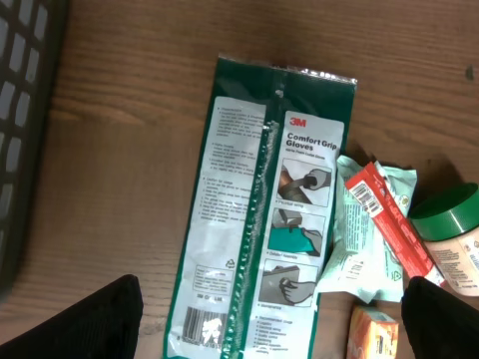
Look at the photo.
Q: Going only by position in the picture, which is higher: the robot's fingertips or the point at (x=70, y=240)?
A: the point at (x=70, y=240)
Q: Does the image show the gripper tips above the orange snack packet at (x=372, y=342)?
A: yes
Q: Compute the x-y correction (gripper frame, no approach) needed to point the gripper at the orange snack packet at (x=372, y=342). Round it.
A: 0.08 m to the right / 0.16 m down
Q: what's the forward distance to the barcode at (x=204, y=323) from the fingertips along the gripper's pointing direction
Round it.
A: 0.13 m
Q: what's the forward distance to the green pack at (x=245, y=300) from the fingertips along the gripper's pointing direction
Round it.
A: 0.14 m
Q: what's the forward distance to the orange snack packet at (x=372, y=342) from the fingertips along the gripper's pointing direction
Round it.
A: 0.11 m
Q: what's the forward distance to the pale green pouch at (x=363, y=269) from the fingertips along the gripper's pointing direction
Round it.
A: 0.15 m
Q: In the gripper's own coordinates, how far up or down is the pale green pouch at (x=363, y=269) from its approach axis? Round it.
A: 0.13 m down
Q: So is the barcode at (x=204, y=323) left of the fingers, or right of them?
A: left
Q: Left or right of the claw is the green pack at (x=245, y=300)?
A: left
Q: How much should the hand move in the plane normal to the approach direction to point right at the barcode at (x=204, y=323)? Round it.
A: 0.06 m to the left / 0.17 m down
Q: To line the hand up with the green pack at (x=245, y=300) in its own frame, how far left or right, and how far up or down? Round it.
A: 0.02 m to the left / 0.15 m down
